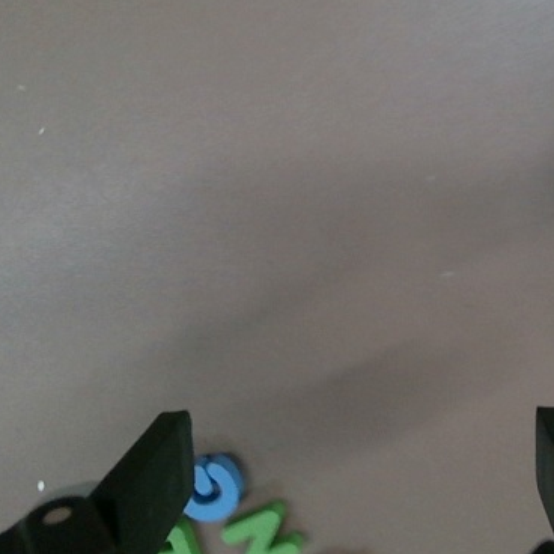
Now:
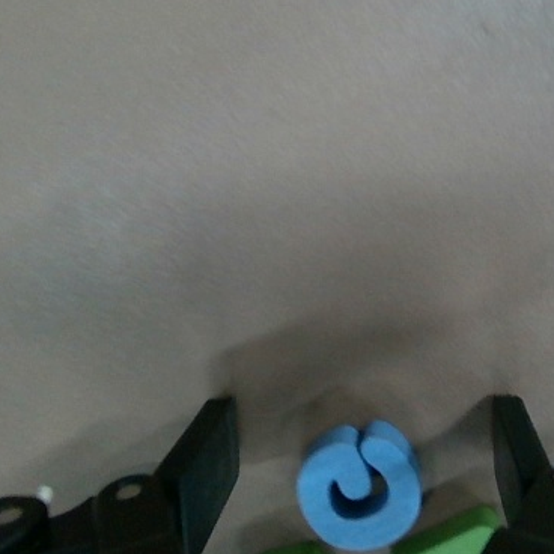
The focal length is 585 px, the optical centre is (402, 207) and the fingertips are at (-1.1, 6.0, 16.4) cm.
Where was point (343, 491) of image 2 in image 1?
[197, 490]
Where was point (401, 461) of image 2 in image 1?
[226, 475]
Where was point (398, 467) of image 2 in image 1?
[225, 478]
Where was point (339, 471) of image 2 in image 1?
[195, 480]
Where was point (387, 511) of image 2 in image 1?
[220, 501]
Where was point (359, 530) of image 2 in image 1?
[206, 510]
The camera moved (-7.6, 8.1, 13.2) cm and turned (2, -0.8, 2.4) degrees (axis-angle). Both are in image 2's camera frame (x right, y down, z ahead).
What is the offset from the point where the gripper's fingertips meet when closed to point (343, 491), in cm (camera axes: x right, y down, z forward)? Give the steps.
Match in image 1: (197, 490)
Lens distortion: small
Corrected for the turn = (197, 490) rotated by (-2, 0.8, -2.4) degrees = (215, 523)
Shift in x = 215 - 343 = -128 px
Pixels from centre = 215 - 402 = -187 px
Depth = (focal length * move right - pixels from centre * move ahead) / shift = (585 * (-7.6) - (-187) * 13.2) / (-128) = (-4446 - (-2468.4)) / (-128) = -1977.6 / (-128) = 15.4 cm
Right of the camera = (x - centre x) * depth / focal length = (343 - 402) * 15.4 / 585 = -1.6 cm
Down from the camera = (y - centre y) * depth / focal length = (491 - 207) * 15.4 / 585 = 7.5 cm
Offset = (right, down, depth) - fingertips = (-1.6, 7.5, 15.4) - (-1.1, 6.0, 16.4) = (-0.5, 1.5, -1.0) cm
Would the fingertips close on that exact spot? maybe
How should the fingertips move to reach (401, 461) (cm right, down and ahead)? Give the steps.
Match in image 1: (226, 475)
Lens distortion: small
Corrected for the turn = (226, 475) rotated by (-2, 0.8, -2.4) degrees = (244, 506)
Shift in x = 244 - 401 = -157 px
Pixels from centre = 244 - 402 = -158 px
Depth = (focal length * move right - pixels from centre * move ahead) / shift = (585 * (-7.6) - (-158) * 13.2) / (-157) = (-4446 - (-2085.6)) / (-157) = -2360.4 / (-157) = 15.0 cm
Right of the camera = (x - centre x) * depth / focal length = (401 - 402) * 15.0 / 585 = 0.0 cm
Down from the camera = (y - centre y) * depth / focal length = (461 - 207) * 15.0 / 585 = 6.5 cm
Offset = (right, down, depth) - fingertips = (0.0, 6.5, 15.0) - (-1.1, 6.0, 16.4) = (1.1, 0.5, -1.4) cm
Would the fingertips close on that exact spot? yes
